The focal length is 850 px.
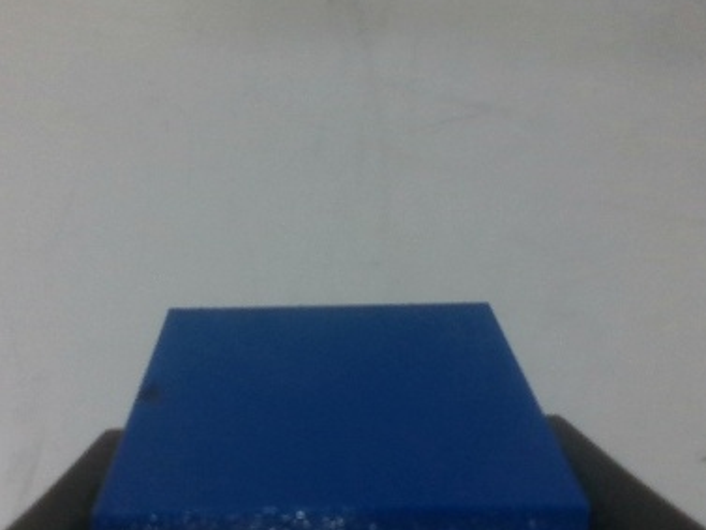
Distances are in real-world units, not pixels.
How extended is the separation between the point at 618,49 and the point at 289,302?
0.106m

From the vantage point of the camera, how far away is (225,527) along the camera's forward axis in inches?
3.53

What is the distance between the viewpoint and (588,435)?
249 mm

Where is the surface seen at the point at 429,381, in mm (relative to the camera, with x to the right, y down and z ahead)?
(12, 18, 132)

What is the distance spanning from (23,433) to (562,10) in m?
0.177

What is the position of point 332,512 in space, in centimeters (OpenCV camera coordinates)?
(-0.2, 2.7, 9.1)

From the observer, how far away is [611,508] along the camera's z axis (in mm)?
92

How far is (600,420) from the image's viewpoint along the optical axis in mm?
248

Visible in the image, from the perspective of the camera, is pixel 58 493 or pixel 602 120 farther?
pixel 602 120

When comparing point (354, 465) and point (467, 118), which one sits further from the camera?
point (467, 118)

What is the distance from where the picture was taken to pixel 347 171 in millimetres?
217

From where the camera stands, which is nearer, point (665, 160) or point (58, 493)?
point (58, 493)

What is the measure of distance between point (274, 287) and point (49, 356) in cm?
6.1

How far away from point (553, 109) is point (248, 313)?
10.7 centimetres

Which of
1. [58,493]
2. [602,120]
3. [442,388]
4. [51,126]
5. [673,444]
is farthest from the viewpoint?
[673,444]

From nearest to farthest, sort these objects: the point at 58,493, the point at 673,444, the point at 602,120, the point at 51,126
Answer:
the point at 58,493 → the point at 51,126 → the point at 602,120 → the point at 673,444

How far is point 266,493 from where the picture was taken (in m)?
0.094

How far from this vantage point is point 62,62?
200 mm

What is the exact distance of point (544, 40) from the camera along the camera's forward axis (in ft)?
0.709

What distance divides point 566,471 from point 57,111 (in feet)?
0.499

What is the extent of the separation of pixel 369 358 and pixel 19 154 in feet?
0.373

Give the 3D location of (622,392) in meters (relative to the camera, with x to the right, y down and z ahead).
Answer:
(0.077, 0.037, 0.247)

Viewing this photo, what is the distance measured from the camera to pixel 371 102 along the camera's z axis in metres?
0.213
